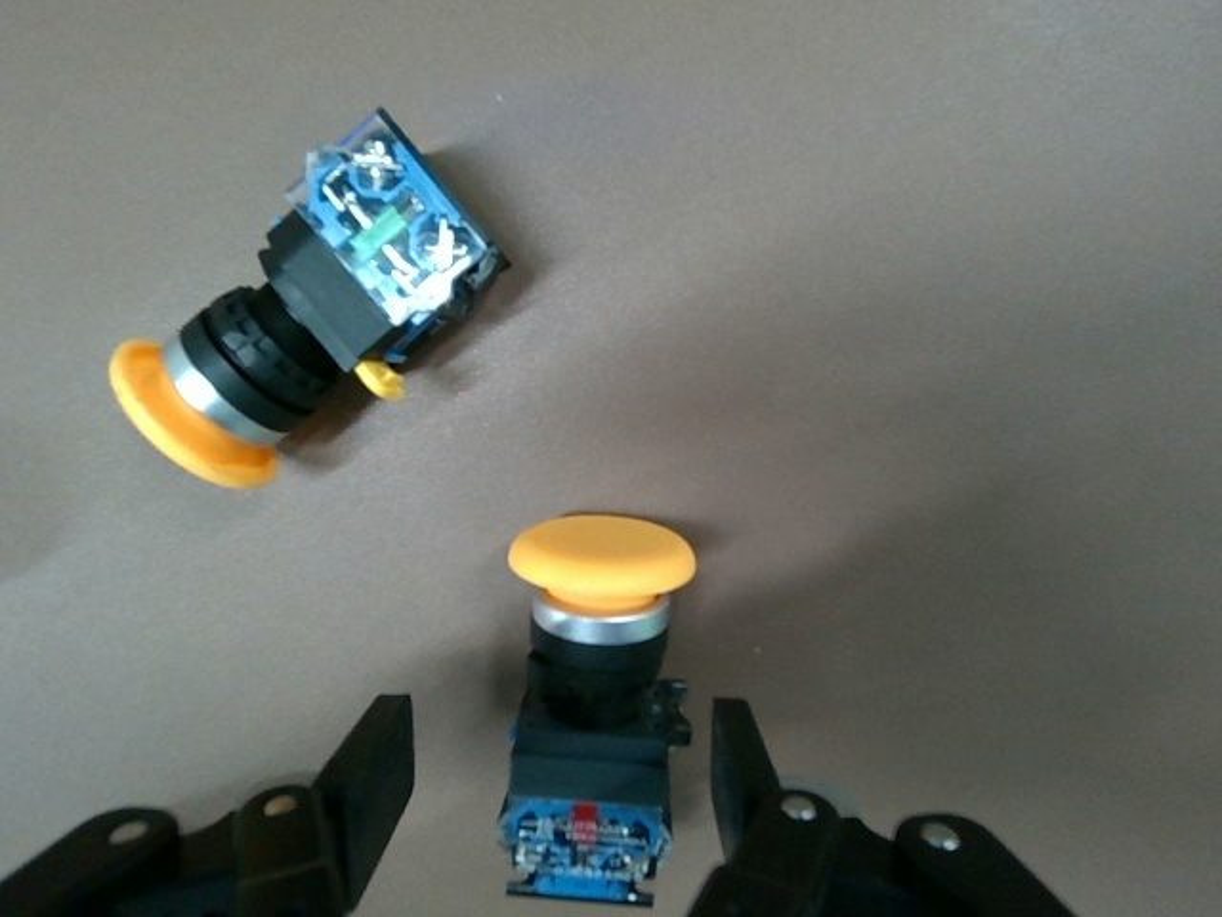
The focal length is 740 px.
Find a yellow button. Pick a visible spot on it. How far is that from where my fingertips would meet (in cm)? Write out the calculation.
Where the fingertips would meet: at (567, 730), depth ≈ 16.4 cm
Yellow button: at (600, 564), depth ≈ 14.5 cm
Forward = object depth - fingertip depth = 14.5 - 16.4 = -1.9 cm
Right of the fingertips ≈ 0.8 cm
Down from the fingertips ≈ -4.0 cm
Total distance = sqrt(forward^2 + right^2 + down^2) = sqrt((-1.9)^2 + 0.8^2 + (-4.0)^2) = 4.5 cm
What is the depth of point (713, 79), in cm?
15.9
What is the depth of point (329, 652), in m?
0.181
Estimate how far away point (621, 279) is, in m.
0.165
